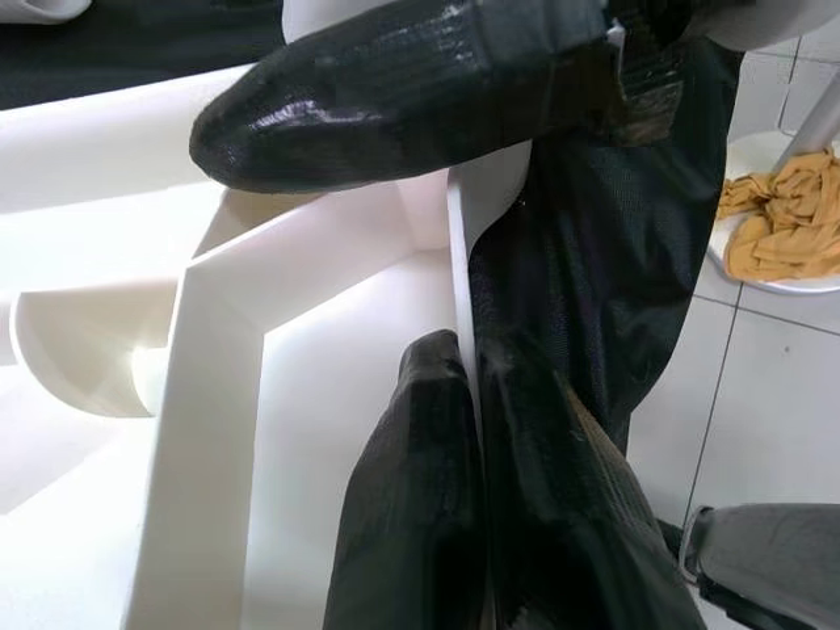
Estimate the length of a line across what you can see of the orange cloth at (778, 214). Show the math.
Real size ≈ 15.7 cm
Endpoints: (778, 175), (778, 280)
Size in the image = 280 - 175 = 105 px
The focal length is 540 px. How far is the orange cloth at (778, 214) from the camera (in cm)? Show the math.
Distance = focal length · real size / size in the image = 540 · 15.7 / 105 = 80.7 cm
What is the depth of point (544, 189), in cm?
14.7
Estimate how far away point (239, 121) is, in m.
0.083
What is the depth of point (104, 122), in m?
0.164
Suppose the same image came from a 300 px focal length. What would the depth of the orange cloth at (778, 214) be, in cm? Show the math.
Distance = focal length · real size / size in the image = 300 · 15.7 / 105 = 44.9 cm
